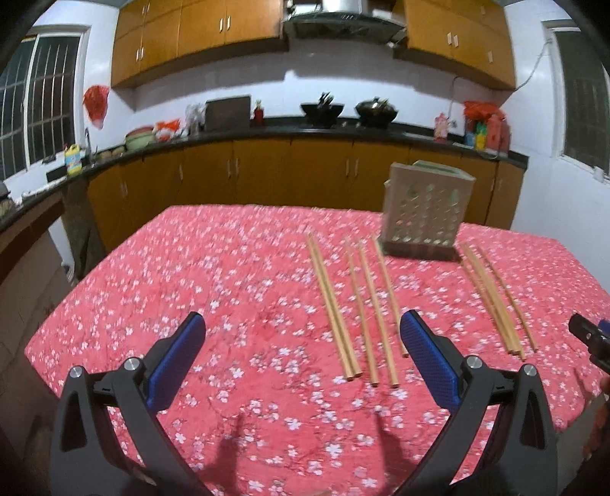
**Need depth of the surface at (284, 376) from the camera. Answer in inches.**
7.3 inches

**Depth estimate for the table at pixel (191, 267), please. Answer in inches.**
12.6 inches

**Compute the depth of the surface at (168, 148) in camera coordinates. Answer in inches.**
53.4 inches

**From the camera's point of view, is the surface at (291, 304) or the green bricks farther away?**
not visible

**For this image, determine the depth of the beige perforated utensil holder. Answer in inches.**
12.2 inches

